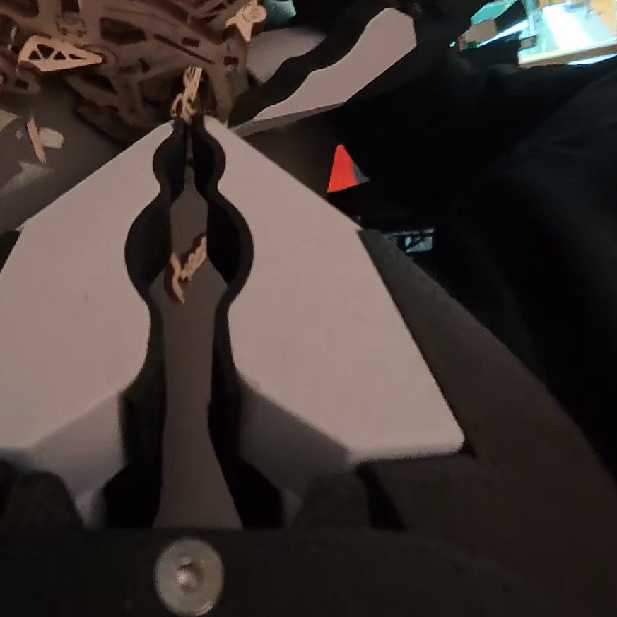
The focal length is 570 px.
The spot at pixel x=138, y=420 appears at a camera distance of 0.073 m.
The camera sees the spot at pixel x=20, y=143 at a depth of 0.122 m.
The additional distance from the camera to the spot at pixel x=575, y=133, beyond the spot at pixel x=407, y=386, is 0.250 m.
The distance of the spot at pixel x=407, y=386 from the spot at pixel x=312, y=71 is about 0.158 m.
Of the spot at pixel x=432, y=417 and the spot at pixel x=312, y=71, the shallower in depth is the spot at pixel x=432, y=417.
